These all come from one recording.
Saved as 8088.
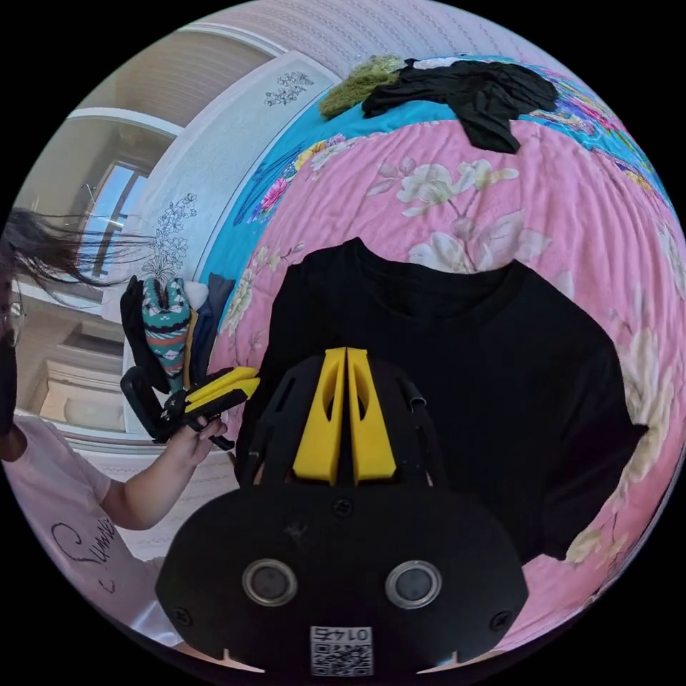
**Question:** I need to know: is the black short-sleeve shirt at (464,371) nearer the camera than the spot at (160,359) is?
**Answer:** Yep.

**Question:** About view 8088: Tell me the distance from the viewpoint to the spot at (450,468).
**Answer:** 0.155 metres.

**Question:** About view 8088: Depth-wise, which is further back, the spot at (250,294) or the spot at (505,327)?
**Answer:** The spot at (250,294).

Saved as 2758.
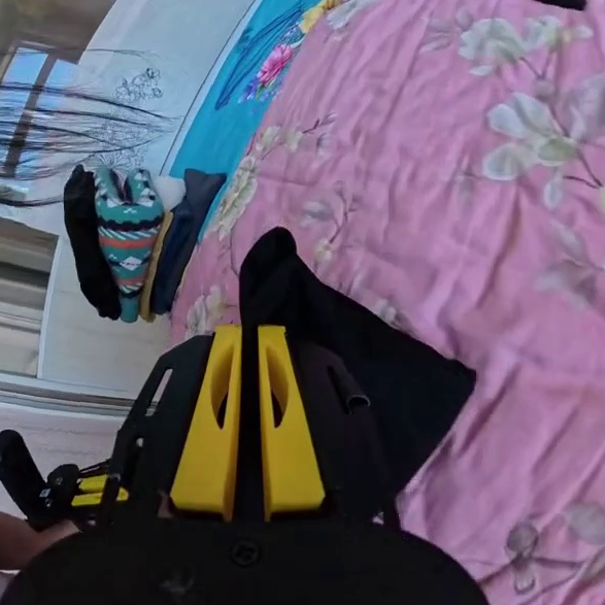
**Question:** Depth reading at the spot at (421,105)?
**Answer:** 0.278 metres.

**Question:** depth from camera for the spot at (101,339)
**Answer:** 1.334 metres.

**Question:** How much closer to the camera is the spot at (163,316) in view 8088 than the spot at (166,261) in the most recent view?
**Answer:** 0.271 metres.

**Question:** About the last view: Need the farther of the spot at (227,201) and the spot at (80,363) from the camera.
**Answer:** The spot at (80,363).

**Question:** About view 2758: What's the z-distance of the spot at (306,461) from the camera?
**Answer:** 0.065 metres.

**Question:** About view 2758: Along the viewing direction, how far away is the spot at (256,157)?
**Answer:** 0.552 metres.

